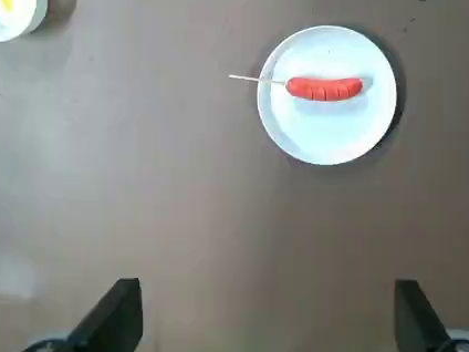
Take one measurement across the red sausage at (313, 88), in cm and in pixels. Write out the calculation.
True span ≈ 9.8 cm
Opposite edges: (285, 88), (361, 89)
Apparent span = sqrt((361 - 285)^2 + (89 - 88)^2) = 76 px
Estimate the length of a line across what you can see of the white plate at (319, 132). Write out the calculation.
True span ≈ 18.5 cm
Opposite edges: (327, 26), (327, 164)
Apparent span = 164 - 26 = 138 px
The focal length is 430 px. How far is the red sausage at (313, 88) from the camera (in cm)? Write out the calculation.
Depth = focal length * true span / apparent span = 430 * 9.8 / 76 = 55.4 cm
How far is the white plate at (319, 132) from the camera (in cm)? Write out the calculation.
Depth = focal length * true span / apparent span = 430 * 18.5 / 138 = 57.6 cm
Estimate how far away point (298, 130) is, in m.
0.592
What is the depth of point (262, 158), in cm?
60.3
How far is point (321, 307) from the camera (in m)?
0.638
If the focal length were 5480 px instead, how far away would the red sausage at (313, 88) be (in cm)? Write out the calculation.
Depth = focal length * true span / apparent span = 5480 * 9.8 / 76 = 706.6 cm
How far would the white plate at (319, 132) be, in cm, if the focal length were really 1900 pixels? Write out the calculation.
Depth = focal length * true span / apparent span = 1900 * 18.5 / 138 = 254.7 cm
